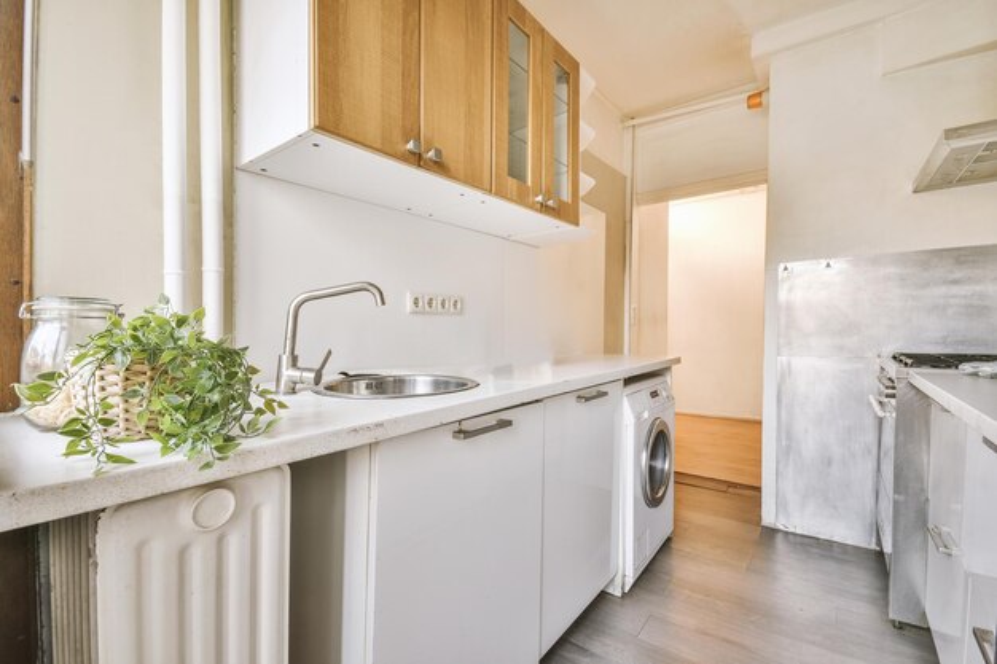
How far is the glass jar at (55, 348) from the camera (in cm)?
79.5
